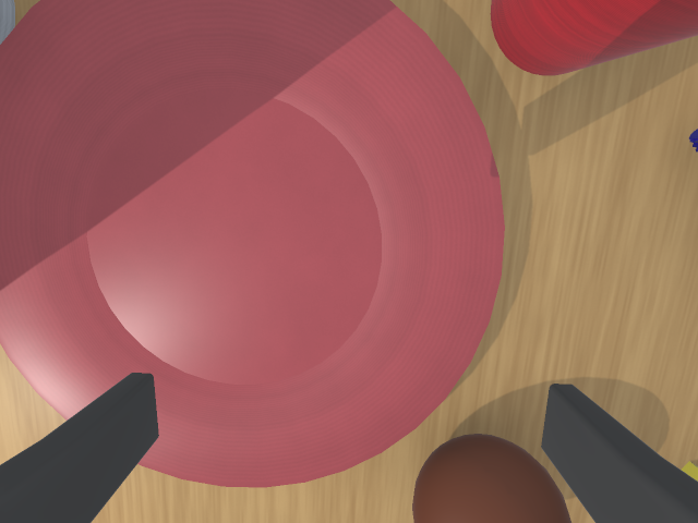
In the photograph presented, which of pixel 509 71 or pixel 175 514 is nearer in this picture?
pixel 509 71

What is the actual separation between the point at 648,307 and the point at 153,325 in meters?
0.248

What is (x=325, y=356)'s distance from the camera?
0.194m

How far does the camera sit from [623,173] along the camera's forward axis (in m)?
0.173

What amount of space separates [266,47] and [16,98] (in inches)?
4.42

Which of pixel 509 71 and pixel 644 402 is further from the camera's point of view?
pixel 644 402

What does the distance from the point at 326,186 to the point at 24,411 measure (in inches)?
8.40

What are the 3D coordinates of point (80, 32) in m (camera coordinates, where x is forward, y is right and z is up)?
(0.159, -0.113, 0.097)

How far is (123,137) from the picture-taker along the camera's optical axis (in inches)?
6.92

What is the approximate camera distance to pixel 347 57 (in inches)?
6.21

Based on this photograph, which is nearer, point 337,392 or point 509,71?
point 509,71

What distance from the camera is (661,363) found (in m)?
0.191

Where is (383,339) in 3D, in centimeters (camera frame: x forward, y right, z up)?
(18.6, 1.7, -3.8)

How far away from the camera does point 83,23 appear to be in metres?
0.158

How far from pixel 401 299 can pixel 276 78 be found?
115 mm

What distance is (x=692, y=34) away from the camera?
96 mm

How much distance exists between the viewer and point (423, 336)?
181mm
